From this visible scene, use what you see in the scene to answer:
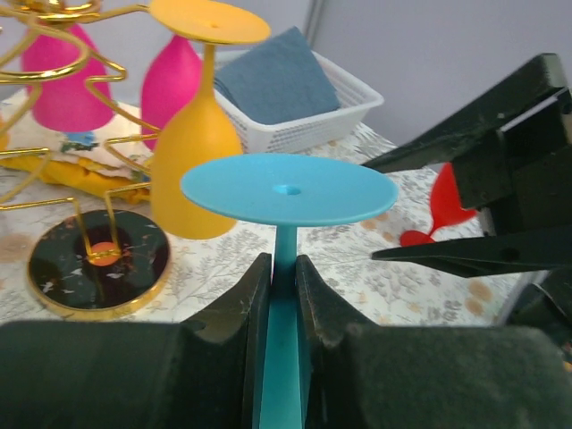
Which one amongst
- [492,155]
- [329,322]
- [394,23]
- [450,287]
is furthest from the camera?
[394,23]

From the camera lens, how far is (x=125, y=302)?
377 millimetres

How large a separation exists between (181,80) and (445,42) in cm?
61.8

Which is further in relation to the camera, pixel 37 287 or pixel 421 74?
pixel 421 74

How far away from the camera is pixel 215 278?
44.7cm

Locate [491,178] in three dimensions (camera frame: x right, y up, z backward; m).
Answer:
(0.131, 0.027, -0.223)

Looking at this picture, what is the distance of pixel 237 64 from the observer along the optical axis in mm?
663

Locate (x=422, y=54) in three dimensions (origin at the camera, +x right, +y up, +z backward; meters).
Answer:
(0.293, 0.361, -0.752)

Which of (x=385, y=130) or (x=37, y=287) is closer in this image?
(x=37, y=287)

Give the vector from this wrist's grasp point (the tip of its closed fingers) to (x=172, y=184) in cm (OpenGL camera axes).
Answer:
(-8.5, 4.6, -11.9)

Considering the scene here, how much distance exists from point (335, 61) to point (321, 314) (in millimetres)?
936

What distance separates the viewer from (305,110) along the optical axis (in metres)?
0.709

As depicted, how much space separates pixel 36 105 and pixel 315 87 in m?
0.515

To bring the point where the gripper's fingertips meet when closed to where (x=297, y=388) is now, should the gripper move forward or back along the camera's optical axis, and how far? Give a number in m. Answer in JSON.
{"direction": "back", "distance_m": 0.022}

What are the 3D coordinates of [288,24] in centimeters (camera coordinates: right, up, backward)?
(0.1, 48.5, -85.8)

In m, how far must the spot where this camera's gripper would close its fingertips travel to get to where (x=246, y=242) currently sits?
0.355

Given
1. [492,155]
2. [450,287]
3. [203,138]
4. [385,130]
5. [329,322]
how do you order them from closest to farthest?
1. [329,322]
2. [492,155]
3. [203,138]
4. [450,287]
5. [385,130]

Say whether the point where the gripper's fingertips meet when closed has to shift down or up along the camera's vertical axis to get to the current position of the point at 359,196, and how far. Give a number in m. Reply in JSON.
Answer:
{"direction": "up", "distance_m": 0.026}

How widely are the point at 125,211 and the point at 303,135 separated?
329 mm

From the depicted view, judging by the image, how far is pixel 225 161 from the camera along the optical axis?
0.449ft

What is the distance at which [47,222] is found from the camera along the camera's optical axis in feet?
1.458

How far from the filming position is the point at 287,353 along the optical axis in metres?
0.125

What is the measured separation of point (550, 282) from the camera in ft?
1.432

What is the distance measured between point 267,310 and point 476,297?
0.517 metres

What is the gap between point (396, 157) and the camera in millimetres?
227

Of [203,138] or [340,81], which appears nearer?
[203,138]

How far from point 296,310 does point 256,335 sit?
4.4 cm
